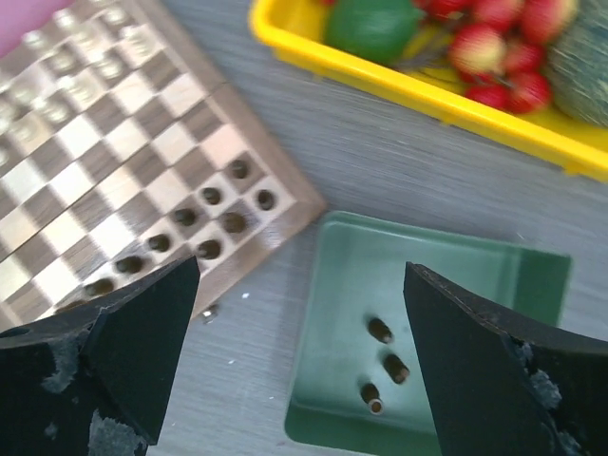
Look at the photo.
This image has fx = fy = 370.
viewer distance to point (310, 364) (cm) ... 34.0
shallower of point (505, 405) and point (400, 394) ... point (505, 405)
point (268, 278) camera range (cm) ... 34.3
lens-to-point (84, 224) distance (cm) ... 31.7
